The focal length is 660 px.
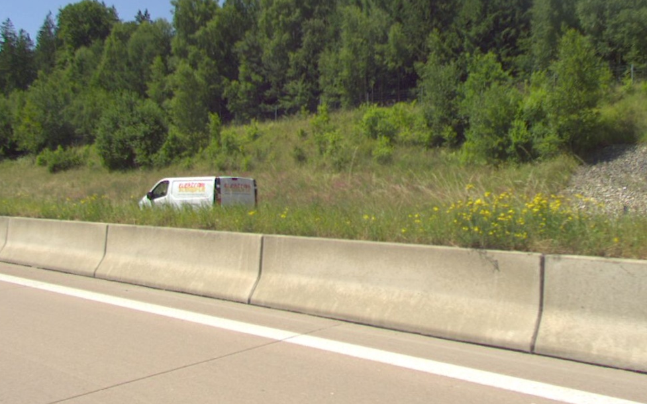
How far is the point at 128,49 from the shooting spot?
77889 millimetres

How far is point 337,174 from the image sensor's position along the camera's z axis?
4200cm

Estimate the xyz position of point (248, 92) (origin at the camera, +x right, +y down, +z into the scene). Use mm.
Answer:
(-7384, -10464, 64371)

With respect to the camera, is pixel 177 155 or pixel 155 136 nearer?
pixel 177 155

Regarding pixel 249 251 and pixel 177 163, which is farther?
pixel 177 163

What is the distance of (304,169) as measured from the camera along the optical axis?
4442 centimetres

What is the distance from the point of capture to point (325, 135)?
49449mm

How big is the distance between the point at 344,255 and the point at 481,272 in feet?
5.30

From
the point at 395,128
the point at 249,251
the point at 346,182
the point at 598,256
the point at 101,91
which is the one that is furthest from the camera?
the point at 101,91

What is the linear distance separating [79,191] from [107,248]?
171 ft

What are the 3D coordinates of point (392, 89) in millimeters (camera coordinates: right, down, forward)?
(6245, -10029, 59846)

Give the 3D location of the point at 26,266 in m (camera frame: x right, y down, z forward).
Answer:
(-5.23, 1.10, 11.57)

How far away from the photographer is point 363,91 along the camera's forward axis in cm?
5759

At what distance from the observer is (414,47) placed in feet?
188

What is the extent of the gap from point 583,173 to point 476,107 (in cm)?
688

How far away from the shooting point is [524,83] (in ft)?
163

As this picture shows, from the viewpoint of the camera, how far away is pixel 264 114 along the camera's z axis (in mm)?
65636

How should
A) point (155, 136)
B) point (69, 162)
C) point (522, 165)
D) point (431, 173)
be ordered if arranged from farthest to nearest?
1. point (69, 162)
2. point (155, 136)
3. point (431, 173)
4. point (522, 165)

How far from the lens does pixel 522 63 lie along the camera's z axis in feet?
168

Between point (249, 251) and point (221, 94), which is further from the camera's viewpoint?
point (221, 94)

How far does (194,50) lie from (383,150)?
1387 inches

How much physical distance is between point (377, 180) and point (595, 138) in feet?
40.1

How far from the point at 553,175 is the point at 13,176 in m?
61.1
